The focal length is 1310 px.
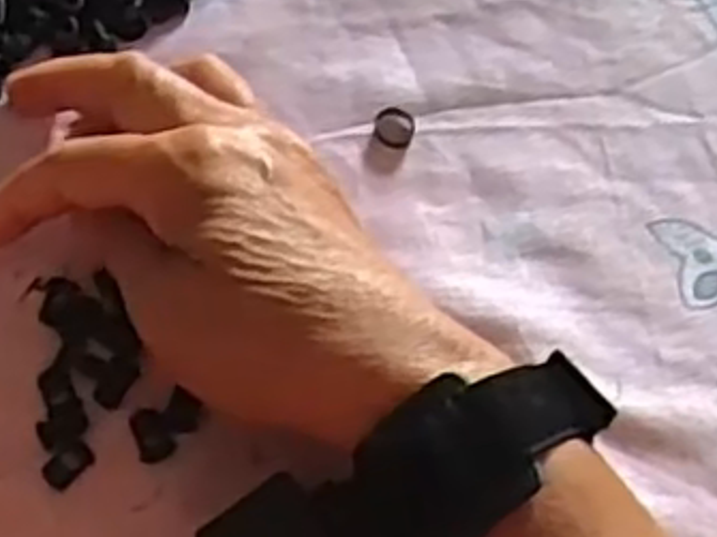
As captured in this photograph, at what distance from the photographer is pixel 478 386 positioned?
12.39 inches

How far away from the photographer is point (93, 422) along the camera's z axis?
14.49 inches

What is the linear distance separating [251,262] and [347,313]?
0.089ft

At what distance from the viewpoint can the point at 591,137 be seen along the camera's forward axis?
0.428 metres

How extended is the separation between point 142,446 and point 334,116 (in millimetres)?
124

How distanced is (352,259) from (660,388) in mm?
113

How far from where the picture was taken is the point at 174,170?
33.3cm

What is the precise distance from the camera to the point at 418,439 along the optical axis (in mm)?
312

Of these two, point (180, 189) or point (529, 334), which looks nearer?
point (180, 189)

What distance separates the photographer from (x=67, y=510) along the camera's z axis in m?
0.356

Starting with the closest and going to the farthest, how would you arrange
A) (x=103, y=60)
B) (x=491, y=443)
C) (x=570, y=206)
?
(x=491, y=443), (x=103, y=60), (x=570, y=206)

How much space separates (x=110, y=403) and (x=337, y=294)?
0.088 meters

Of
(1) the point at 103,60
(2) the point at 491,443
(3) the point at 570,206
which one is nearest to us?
(2) the point at 491,443

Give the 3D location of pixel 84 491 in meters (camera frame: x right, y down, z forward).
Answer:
(-0.075, 0.061, 0.359)

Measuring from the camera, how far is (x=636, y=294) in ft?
1.337

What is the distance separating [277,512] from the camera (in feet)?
1.077

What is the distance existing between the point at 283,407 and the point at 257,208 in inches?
1.99

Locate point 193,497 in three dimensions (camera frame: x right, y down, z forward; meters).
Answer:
(-0.046, 0.063, 0.364)

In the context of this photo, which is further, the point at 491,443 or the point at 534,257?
the point at 534,257

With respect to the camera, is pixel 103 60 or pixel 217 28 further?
pixel 217 28

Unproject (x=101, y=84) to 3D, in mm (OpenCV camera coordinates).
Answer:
(-76, -54, 379)

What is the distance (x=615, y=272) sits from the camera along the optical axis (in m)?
0.410

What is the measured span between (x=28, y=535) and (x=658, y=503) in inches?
6.87
